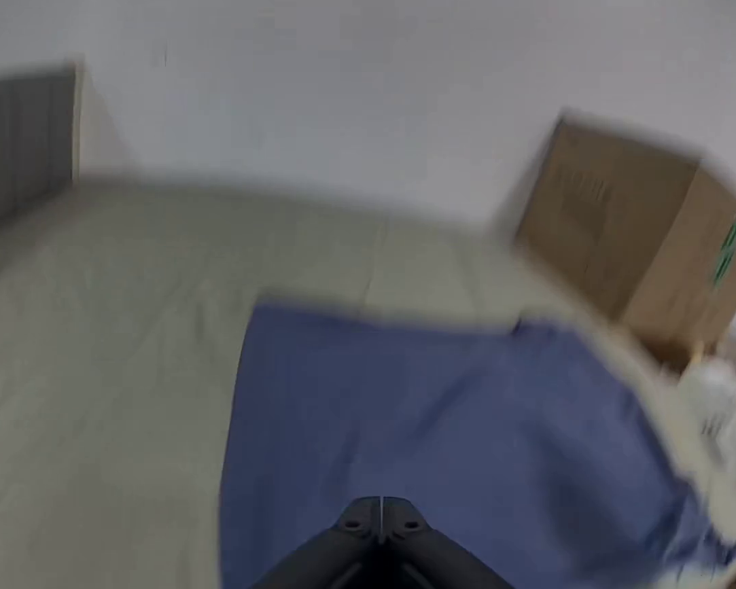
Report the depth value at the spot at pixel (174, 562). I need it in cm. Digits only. 22.4
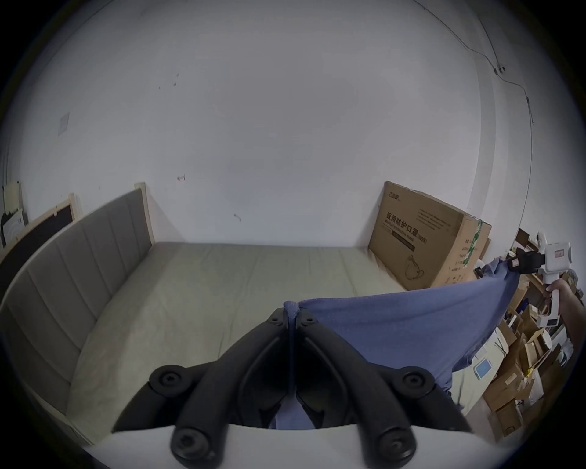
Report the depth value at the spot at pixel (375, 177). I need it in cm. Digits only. 100.9
